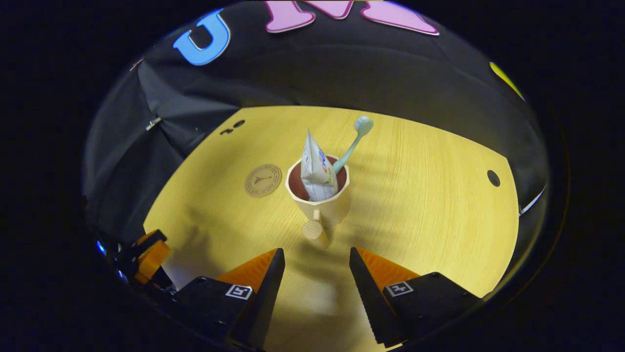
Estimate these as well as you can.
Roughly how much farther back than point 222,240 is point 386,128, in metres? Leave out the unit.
0.090
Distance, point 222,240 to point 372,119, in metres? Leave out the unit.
0.495
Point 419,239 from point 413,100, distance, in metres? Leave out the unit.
0.345
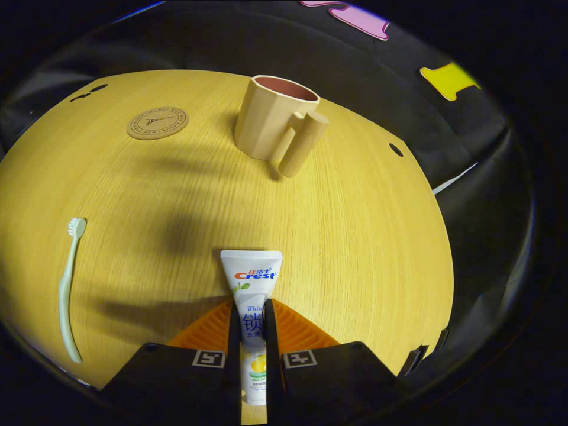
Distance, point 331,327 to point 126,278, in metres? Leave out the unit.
0.200
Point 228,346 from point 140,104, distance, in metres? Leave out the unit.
0.386
